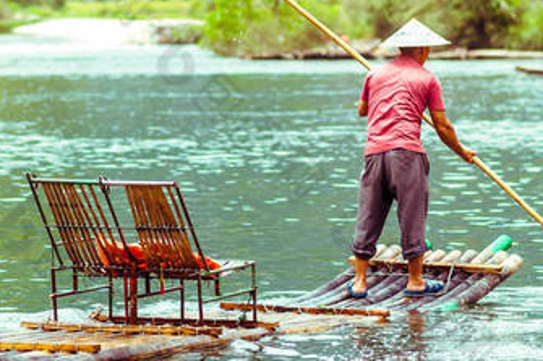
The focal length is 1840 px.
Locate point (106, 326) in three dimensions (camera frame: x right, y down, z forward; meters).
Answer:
(-1.19, 1.05, 13.26)

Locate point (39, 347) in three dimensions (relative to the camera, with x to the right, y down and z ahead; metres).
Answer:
(-1.54, 1.11, 12.28)

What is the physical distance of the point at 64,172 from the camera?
90.6 feet

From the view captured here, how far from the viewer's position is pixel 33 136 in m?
35.9

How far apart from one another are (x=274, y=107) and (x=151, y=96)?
23.3 ft

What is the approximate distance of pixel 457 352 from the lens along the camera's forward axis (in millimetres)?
12782

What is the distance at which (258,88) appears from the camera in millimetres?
56435

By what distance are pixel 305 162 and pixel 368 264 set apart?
14.0 m

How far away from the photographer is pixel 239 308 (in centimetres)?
1419

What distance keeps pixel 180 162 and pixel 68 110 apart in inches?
610

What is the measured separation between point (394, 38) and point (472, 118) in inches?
1023

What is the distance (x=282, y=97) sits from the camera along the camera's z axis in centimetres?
5056

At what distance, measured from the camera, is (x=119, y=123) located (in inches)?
1558

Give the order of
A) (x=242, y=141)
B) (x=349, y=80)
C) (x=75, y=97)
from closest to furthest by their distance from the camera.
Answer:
1. (x=242, y=141)
2. (x=75, y=97)
3. (x=349, y=80)

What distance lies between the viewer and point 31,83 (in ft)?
199

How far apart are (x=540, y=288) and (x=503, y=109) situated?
27.4 meters

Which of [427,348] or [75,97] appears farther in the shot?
[75,97]

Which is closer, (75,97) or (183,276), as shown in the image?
(183,276)

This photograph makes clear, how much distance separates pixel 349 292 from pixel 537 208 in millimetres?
8133

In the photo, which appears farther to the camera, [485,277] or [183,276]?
[485,277]

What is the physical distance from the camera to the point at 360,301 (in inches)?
577

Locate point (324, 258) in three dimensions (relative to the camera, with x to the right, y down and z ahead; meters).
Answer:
(0.53, 0.77, 18.36)

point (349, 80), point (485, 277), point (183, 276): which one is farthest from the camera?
point (349, 80)
